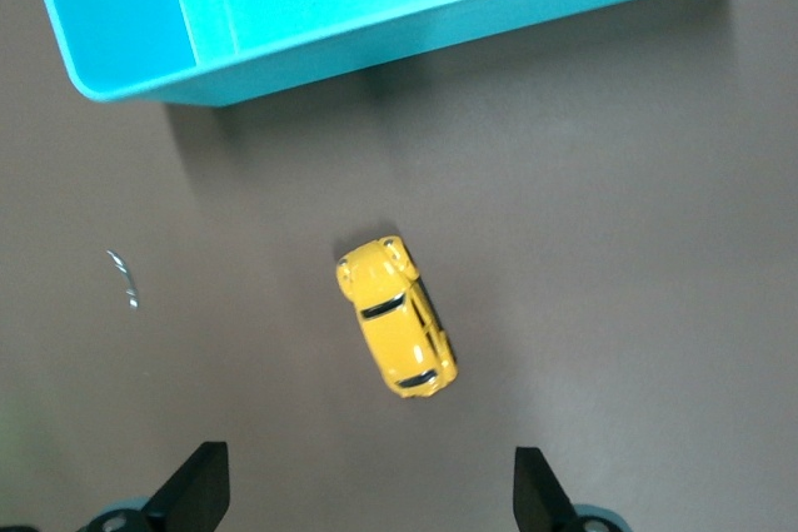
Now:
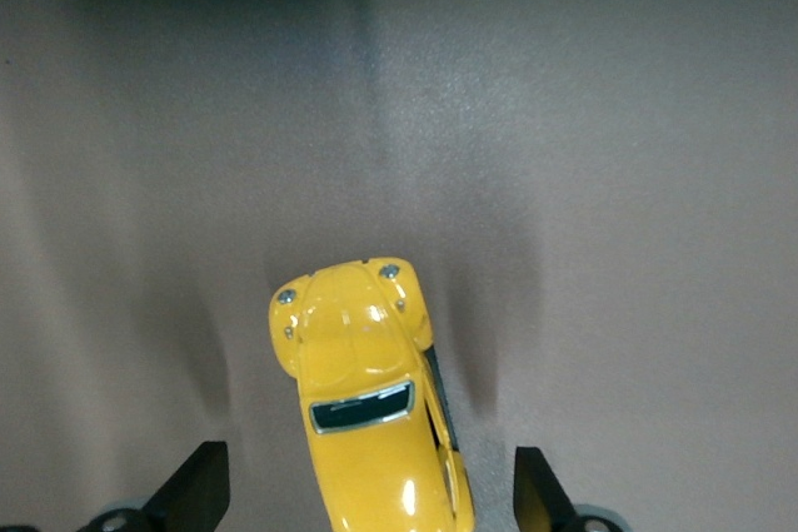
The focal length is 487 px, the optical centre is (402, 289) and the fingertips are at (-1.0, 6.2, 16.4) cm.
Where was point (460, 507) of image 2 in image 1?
[442, 357]
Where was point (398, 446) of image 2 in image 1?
[402, 326]
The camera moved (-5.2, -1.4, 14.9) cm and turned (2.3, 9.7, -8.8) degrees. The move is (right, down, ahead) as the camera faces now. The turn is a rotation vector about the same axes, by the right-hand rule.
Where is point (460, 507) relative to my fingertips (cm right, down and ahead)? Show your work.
Match in image 1: (442, 357)
Lens distortion: small
Without the rotation = (442, 357) rotated by (-2.3, -9.7, 8.8) degrees = (347, 376)
Disparity in y = 376 - 507 = -131 px
Pixels from centre = 376 - 289 = 87 px
Depth = (focal length · move down - pixels from centre · move ahead) / disparity = (487 · (-1.4) - 87 · 14.9) / (-131) = (-681.8 - 1296.3) / (-131) = -1978.1 / (-131) = 15.1 cm
Right of the camera = (x - centre x) · depth / focal length = (460 - 402) · 15.1 / 487 = 1.8 cm
Down from the camera = (y - centre y) · depth / focal length = (507 - 289) · 15.1 / 487 = 6.8 cm
From the fingertips = (right, down, depth) - fingertips = (1.8, 6.8, 15.1) - (-1.0, 6.2, 16.4) = (2.8, 0.6, -1.3) cm
Between the fingers? maybe
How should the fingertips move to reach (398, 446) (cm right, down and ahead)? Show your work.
Match in image 1: (402, 326)
Lens distortion: small
Without the rotation = (402, 326) rotated by (-2.3, -9.7, 8.8) degrees = (312, 340)
Disparity in y = 340 - 446 = -106 px
Pixels from centre = 340 - 289 = 51 px
Depth = (focal length · move down - pixels from centre · move ahead) / disparity = (487 · (-1.4) - 51 · 14.9) / (-106) = (-681.8 - 759.9) / (-106) = -1441.7 / (-106) = 13.6 cm
Right of the camera = (x - centre x) · depth / focal length = (398 - 402) · 13.6 / 487 = -0.1 cm
Down from the camera = (y - centre y) · depth / focal length = (446 - 289) · 13.6 / 487 = 4.4 cm
From the fingertips = (right, down, depth) - fingertips = (-0.1, 4.4, 13.6) - (-1.0, 6.2, 16.4) = (0.9, -1.8, -2.8) cm
Between the fingers? no
